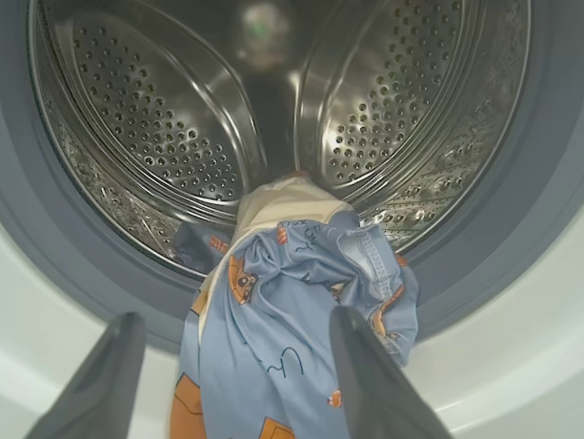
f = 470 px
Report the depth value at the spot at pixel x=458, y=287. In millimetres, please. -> ~282 millimetres
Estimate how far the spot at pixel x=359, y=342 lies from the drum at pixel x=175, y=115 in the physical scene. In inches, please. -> ~21.1 inches
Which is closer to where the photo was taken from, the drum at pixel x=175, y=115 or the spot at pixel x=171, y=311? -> the spot at pixel x=171, y=311
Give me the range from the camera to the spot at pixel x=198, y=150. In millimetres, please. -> ~599 millimetres
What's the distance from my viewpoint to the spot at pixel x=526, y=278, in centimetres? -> ~28.7 centimetres
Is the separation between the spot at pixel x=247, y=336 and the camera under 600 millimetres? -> yes
